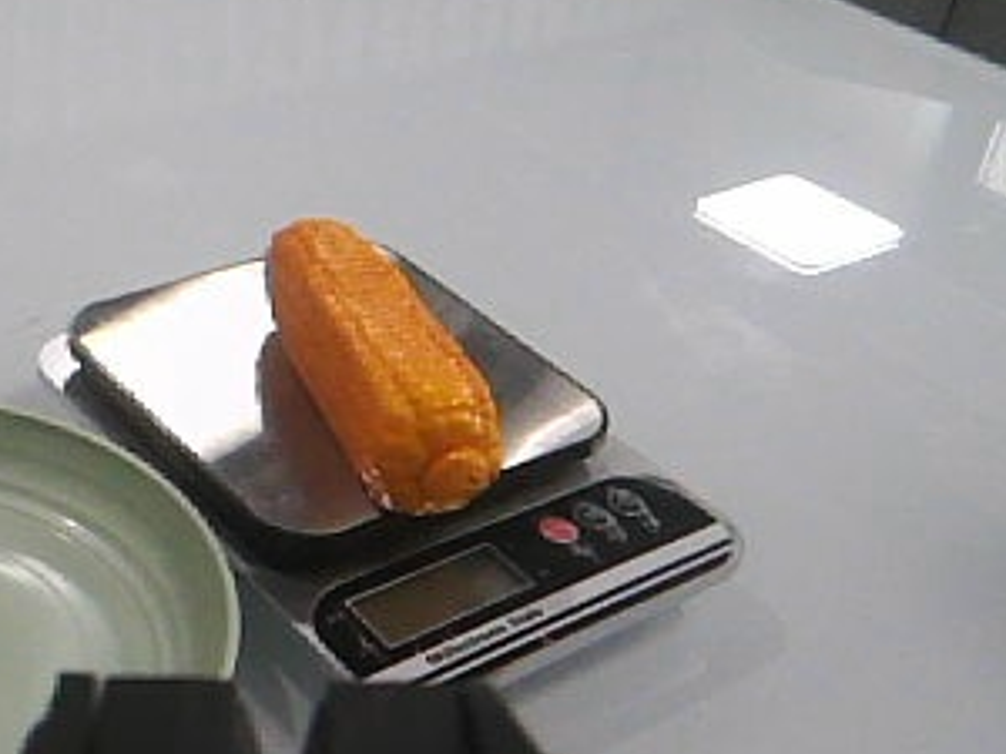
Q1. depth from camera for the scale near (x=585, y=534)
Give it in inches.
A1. 19.5 in.

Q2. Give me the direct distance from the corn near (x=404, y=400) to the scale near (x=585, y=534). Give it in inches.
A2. 3.2 in.

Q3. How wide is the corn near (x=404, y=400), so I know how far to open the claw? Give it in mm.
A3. 44 mm.

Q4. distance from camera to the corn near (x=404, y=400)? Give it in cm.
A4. 45.4 cm.

